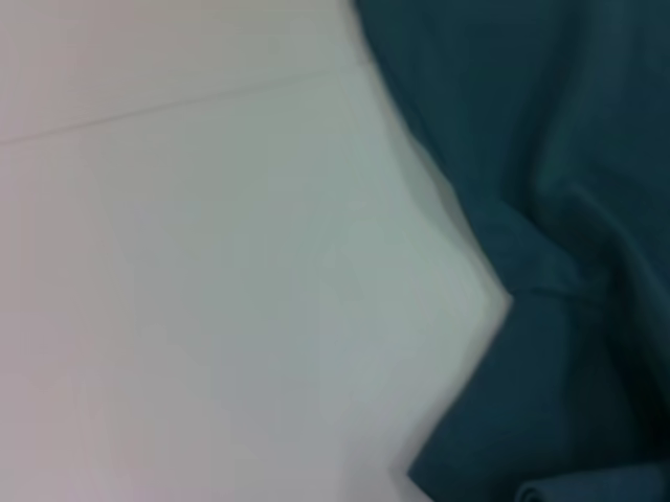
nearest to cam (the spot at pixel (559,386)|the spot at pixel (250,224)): the spot at pixel (559,386)
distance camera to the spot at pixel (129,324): 249 mm
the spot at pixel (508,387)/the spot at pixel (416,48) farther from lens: the spot at pixel (416,48)
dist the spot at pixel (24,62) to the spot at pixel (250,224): 156 mm
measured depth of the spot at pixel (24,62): 323 mm
